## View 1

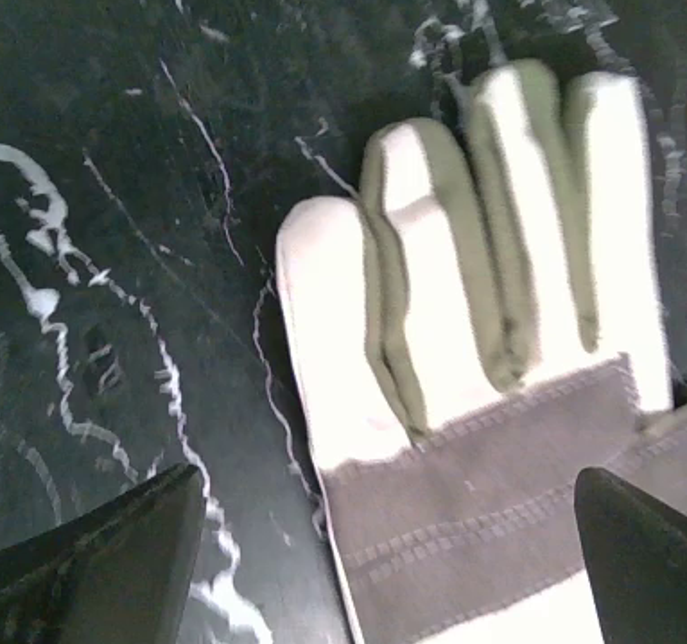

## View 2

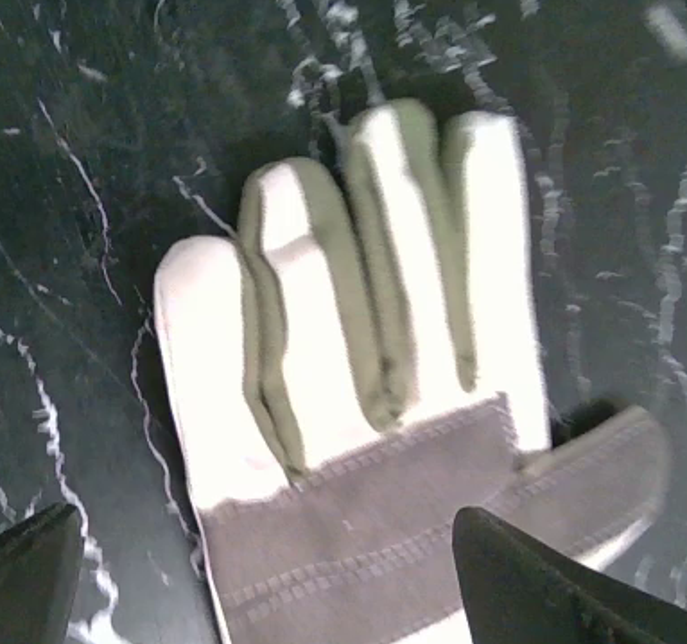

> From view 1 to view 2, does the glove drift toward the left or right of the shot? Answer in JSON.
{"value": "left"}
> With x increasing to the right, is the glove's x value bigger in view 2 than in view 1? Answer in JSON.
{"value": "no"}
